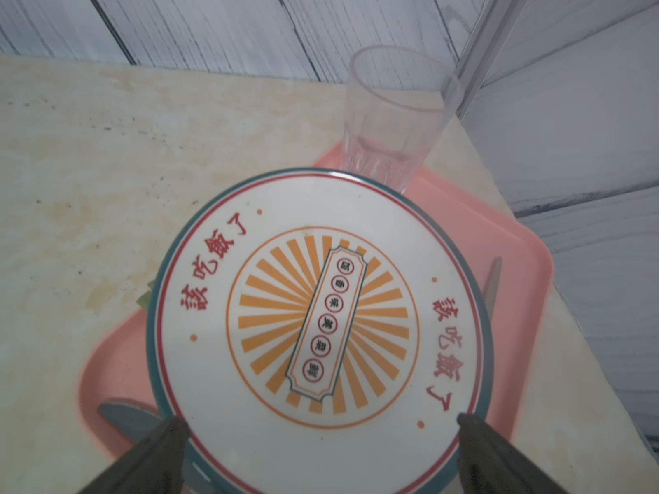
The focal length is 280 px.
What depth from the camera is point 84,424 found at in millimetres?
133

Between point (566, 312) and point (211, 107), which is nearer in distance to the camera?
point (566, 312)

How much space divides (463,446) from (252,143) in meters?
0.283

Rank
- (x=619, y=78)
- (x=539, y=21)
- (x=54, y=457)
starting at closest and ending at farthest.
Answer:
(x=54, y=457)
(x=619, y=78)
(x=539, y=21)

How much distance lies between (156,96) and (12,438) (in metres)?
0.295

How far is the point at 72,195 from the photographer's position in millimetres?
215

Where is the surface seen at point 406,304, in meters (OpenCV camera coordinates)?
(0.053, 0.038, 0.191)

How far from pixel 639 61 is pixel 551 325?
22.1 centimetres

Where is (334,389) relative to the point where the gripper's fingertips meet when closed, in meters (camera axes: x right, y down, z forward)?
(0.004, 0.021, 0.063)

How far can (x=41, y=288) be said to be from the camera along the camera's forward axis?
0.173 m

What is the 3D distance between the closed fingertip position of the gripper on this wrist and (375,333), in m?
0.089

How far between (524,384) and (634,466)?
0.085m

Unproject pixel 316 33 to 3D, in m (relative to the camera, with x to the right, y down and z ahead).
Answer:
(-0.018, -0.254, 0.368)

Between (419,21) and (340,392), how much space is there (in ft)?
1.412

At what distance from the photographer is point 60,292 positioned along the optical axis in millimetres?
174

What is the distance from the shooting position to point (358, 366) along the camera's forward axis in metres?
0.164

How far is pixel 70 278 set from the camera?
0.589ft

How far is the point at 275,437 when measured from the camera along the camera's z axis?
0.135m

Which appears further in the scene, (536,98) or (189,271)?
(536,98)

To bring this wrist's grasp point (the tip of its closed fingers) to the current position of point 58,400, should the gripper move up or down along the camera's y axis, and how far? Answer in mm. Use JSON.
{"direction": "down", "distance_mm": 22}

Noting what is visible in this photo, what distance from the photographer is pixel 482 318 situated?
179 millimetres

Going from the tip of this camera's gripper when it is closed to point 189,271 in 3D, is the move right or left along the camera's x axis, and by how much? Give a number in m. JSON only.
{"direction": "left", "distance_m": 0.081}

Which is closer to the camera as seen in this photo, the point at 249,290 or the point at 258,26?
the point at 249,290

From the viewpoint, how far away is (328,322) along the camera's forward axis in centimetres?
17.5

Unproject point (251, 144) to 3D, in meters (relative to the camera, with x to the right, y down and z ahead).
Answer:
(-0.080, -0.097, 0.287)

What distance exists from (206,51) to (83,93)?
0.485 feet

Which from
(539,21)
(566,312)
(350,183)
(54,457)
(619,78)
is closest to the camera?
(54,457)
